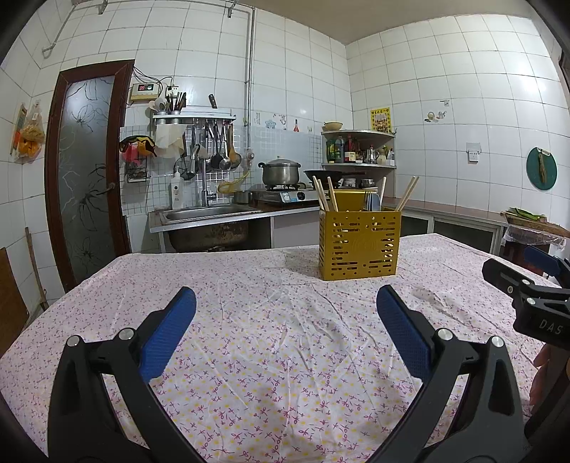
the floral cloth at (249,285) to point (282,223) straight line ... 889 mm
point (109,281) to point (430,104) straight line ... 2421 mm
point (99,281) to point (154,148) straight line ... 1030 mm
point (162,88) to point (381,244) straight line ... 1596 mm
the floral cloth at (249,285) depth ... 378 mm
